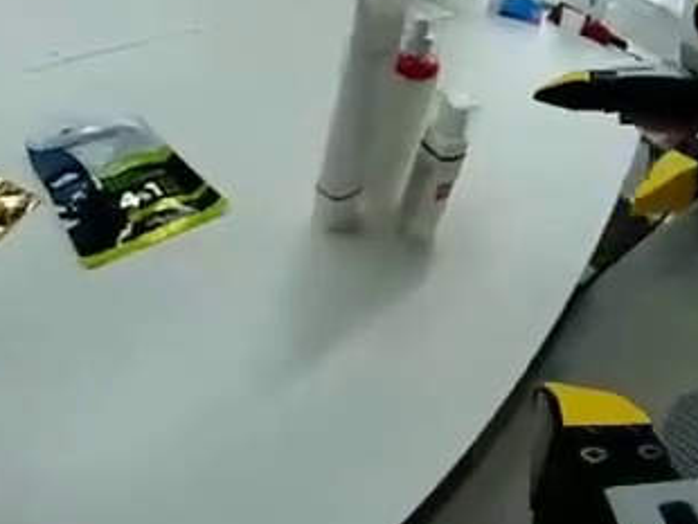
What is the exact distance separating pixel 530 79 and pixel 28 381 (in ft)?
2.710

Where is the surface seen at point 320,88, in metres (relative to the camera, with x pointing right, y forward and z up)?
(-0.029, 0.534, 0.202)

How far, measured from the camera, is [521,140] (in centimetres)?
56.0

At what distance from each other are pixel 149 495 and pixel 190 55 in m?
0.514

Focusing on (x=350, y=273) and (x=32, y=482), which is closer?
(x=32, y=482)

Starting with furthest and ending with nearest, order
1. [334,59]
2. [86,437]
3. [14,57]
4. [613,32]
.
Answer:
1. [613,32]
2. [334,59]
3. [14,57]
4. [86,437]

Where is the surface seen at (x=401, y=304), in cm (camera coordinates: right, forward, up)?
(3.7, 33.1, -3.0)

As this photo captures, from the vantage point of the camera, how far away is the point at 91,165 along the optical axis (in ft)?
1.120

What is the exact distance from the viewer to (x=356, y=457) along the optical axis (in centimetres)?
24.7

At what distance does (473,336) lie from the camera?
1.069 feet

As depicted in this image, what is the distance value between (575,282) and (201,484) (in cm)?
33.6

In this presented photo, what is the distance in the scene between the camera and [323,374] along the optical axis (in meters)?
0.279

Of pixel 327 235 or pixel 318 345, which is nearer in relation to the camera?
pixel 318 345

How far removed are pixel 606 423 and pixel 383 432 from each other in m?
0.180

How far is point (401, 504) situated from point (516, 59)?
0.833 metres

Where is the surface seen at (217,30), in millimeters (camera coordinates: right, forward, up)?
(-183, 610, 333)

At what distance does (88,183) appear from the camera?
0.328 metres

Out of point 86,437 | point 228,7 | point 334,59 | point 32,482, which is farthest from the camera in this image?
point 228,7

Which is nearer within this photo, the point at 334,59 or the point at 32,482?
the point at 32,482

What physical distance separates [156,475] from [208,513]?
0.033 metres

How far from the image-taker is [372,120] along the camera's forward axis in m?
0.306

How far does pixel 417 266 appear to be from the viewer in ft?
1.184

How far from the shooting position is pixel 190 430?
232mm
